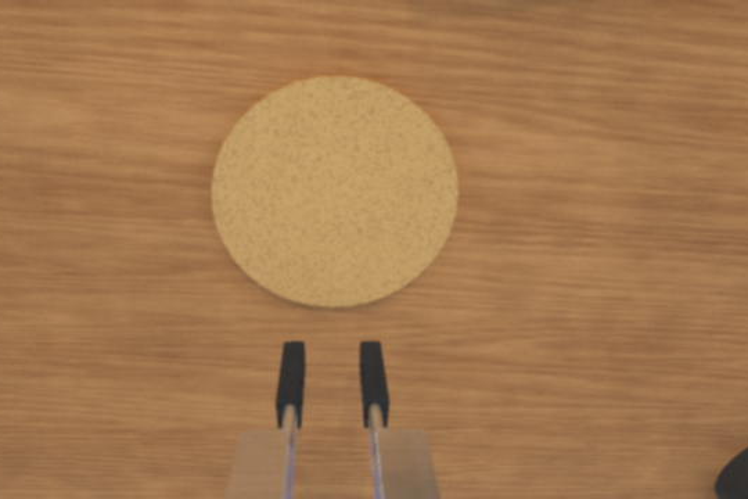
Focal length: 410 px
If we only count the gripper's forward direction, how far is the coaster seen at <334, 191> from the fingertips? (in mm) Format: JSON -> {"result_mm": 23}
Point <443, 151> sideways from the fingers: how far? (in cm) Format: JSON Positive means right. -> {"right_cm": 3.8}
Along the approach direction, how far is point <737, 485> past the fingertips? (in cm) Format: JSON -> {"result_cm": 2.1}
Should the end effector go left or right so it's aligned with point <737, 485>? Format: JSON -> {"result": "right"}
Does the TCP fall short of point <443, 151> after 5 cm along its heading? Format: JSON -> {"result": false}
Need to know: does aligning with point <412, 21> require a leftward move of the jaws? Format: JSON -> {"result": false}
